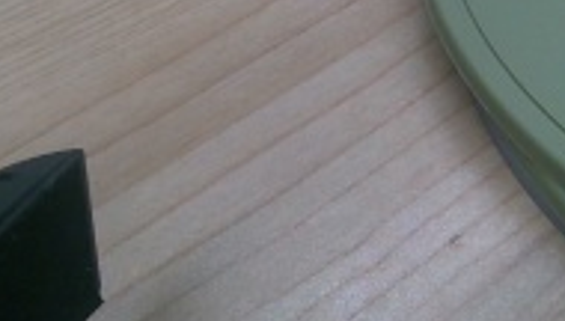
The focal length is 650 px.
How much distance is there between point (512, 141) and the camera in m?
0.11

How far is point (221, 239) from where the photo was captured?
119 mm

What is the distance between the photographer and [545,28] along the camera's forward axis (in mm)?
116

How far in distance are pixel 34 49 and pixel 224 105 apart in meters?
0.05

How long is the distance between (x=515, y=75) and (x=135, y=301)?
78mm

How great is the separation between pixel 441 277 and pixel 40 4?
0.11 metres

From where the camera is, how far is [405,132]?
0.409ft

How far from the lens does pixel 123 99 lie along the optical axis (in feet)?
0.45

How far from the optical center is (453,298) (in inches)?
4.29

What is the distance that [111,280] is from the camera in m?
0.12

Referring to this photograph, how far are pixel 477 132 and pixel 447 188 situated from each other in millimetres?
14

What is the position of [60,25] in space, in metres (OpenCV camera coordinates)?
(-0.049, -0.030, 0.147)

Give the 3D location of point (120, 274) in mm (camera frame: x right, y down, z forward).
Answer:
(-28, 20, 118)

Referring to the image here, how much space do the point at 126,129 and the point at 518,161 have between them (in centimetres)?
7.6

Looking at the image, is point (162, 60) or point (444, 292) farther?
point (162, 60)

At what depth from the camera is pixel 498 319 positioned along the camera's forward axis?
0.11m

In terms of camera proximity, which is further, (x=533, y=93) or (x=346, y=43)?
(x=346, y=43)

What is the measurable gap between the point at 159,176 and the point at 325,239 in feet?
0.11

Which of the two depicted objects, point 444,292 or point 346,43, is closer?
point 444,292

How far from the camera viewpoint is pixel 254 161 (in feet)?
0.41

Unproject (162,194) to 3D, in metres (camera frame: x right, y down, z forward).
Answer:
(-0.022, 0.006, 0.124)
